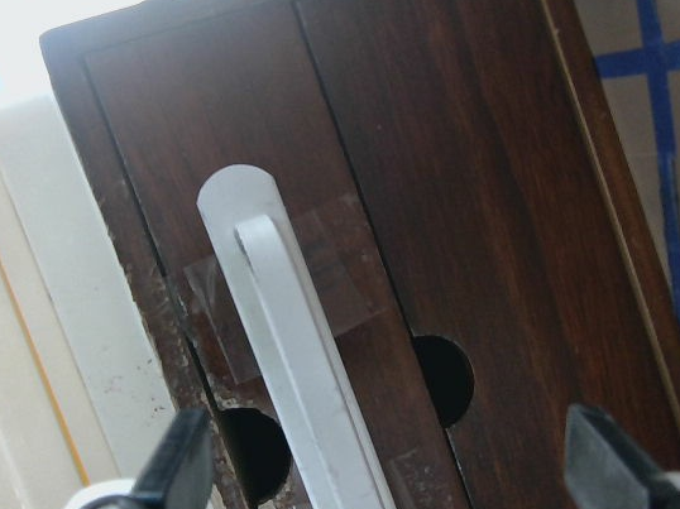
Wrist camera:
How far am I from the handle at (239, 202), measured at the fingertips? Roughly is fine.
Answer:
10 cm
